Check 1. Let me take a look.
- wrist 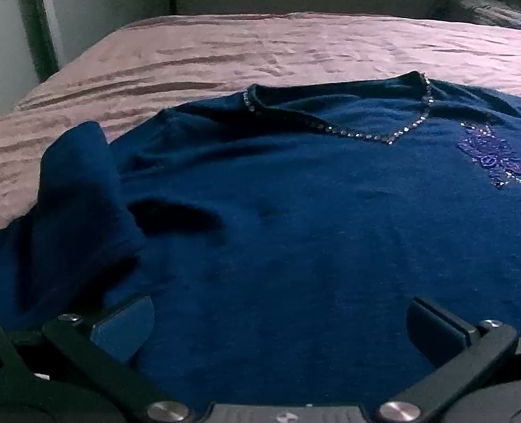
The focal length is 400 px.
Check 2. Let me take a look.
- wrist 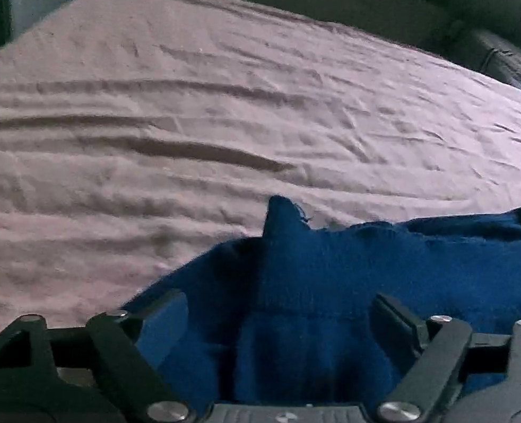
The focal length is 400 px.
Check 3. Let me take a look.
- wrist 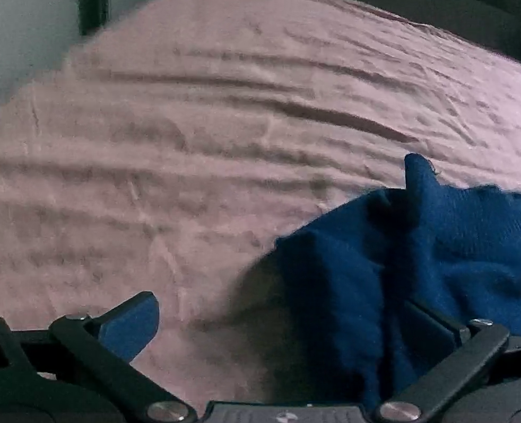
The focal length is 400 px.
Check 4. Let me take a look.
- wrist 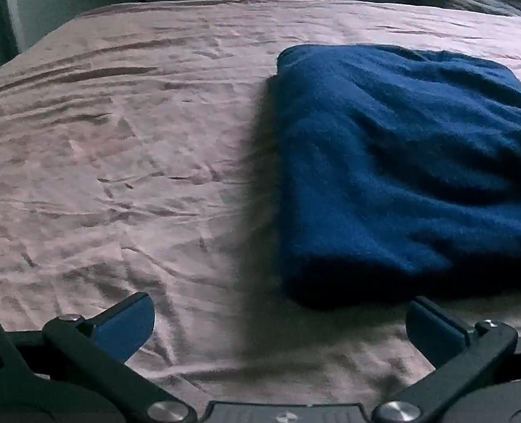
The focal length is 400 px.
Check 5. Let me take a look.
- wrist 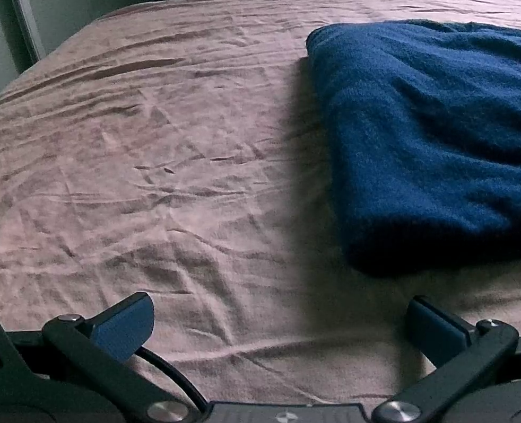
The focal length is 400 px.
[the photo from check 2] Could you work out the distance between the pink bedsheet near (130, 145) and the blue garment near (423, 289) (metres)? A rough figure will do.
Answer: approximately 0.20 metres
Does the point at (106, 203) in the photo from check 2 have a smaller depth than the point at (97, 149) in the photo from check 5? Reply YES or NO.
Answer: YES
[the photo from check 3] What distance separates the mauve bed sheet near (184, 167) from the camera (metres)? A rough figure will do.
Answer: approximately 0.23 metres
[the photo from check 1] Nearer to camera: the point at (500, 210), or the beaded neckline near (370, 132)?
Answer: the point at (500, 210)
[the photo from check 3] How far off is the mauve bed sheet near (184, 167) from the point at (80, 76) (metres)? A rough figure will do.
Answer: approximately 0.14 metres
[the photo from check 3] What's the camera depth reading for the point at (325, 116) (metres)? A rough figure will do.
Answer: approximately 0.29 metres
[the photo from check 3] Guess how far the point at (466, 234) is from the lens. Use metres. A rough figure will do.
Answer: approximately 0.20 metres
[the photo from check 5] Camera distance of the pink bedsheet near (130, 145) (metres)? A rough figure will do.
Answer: approximately 0.27 metres
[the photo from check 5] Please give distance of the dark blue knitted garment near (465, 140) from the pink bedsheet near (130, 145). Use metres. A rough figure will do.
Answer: approximately 0.22 metres
